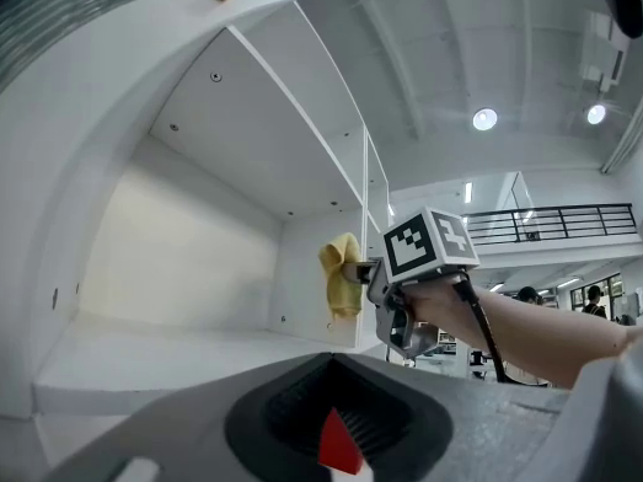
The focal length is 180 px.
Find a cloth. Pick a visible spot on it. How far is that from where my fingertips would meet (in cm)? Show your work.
Where the fingertips would meet: pixel (341, 346), depth ≈ 11.0 cm
Cloth: pixel (338, 277), depth ≈ 32.4 cm
Ahead = object depth − fingertip depth = 32.4 − 11.0 = 21.4 cm
Right of the fingertips ≈ 0.9 cm
Down from the fingertips ≈ -2.6 cm
Straight-line distance = √(ahead² + right² + down²) = √(21.4² + 0.9² + (-2.6)²) = 21.6 cm
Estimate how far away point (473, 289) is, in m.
0.17
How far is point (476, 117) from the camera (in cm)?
227.8
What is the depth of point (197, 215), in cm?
30.8
